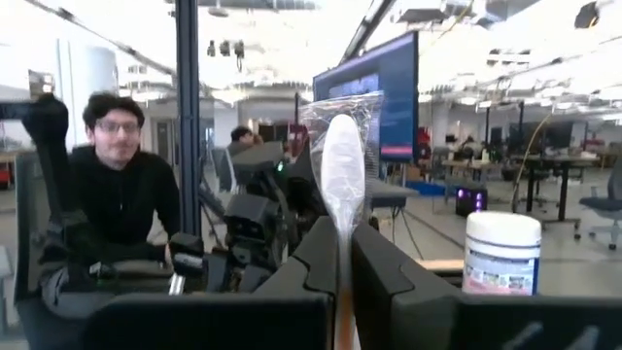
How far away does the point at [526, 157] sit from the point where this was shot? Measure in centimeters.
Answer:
475.0 cm
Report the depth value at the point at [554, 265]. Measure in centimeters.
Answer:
313.7 cm
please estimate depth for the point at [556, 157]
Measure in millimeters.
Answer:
4391 mm
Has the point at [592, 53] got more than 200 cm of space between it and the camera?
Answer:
yep
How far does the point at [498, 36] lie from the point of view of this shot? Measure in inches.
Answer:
174.6 in
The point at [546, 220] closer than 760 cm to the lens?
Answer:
yep
